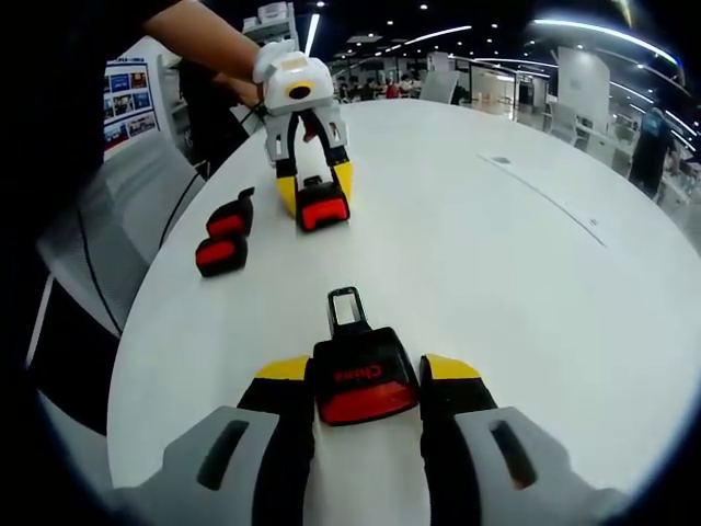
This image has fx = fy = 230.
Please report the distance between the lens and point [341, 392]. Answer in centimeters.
approx. 9.4 centimeters
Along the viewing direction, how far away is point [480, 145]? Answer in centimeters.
approx. 45.6 centimeters
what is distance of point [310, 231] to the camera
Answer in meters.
approx. 0.246 meters
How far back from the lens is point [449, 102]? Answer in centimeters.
approx. 110.9 centimeters
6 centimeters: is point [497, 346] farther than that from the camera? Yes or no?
yes
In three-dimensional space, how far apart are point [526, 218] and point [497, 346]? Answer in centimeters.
approx. 18.8 centimeters
